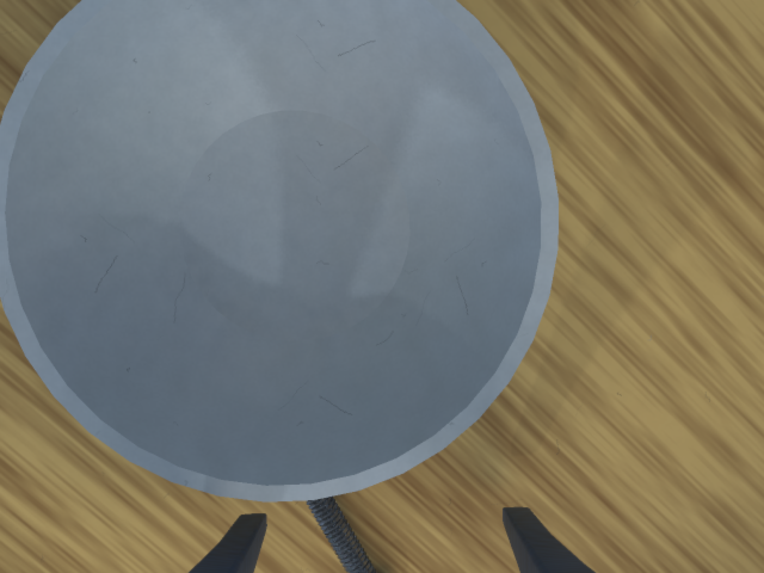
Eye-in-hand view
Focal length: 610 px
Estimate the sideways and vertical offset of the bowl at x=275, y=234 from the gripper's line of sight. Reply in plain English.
The end effector points straight at the bowl at x=275, y=234 after shifting 2.3 cm left and 6.0 cm up.
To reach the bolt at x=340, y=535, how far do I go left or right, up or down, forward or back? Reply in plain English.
I can touch the bolt at x=340, y=535 with my fingertips by moving 1.0 cm left, 0.5 cm down and 0.2 cm forward.
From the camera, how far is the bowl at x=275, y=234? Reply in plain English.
The bowl at x=275, y=234 appears at a camera distance of 13.0 cm.
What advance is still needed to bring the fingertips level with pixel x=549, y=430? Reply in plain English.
The axial distance from the jaws to pixel x=549, y=430 is 1.1 cm.
